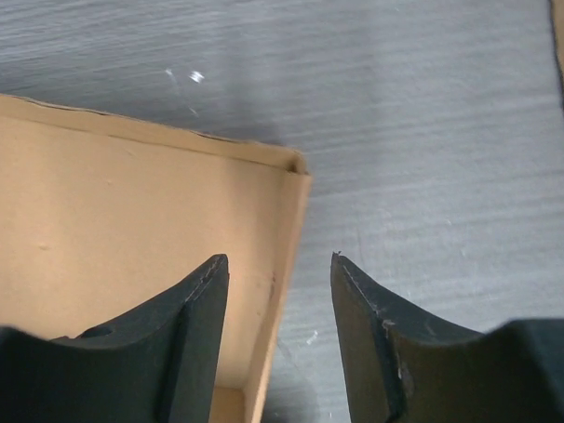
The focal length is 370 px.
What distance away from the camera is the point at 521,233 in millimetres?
269

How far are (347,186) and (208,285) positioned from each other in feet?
0.58

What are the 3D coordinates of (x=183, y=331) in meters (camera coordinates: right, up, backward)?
(-0.022, -0.027, -0.083)

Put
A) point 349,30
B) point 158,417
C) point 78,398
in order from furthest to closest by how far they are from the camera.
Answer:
point 349,30 > point 158,417 > point 78,398

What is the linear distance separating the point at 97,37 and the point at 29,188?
0.12 m

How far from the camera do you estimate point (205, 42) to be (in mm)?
252

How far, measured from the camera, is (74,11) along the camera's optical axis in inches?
9.85

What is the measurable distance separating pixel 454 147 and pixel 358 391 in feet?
0.72

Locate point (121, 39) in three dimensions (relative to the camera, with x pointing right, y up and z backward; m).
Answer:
(-0.111, 0.119, -0.252)

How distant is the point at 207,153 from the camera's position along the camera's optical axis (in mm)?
263

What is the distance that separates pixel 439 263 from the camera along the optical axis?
0.894 ft

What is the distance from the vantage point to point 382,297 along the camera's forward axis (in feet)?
0.31

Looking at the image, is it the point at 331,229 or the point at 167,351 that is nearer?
the point at 167,351

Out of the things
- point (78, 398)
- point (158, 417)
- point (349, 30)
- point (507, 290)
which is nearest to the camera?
point (78, 398)

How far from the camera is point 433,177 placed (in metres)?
0.26

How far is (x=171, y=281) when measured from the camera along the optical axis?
0.28 m

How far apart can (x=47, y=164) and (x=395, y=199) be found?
10.04 inches

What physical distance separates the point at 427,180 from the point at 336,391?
0.585 ft

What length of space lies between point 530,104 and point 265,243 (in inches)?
8.38

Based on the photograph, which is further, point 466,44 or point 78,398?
point 466,44

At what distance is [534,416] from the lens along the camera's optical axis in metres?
0.03

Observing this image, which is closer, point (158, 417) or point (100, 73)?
point (158, 417)

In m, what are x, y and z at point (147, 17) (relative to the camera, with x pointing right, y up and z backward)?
(-0.092, 0.134, -0.250)
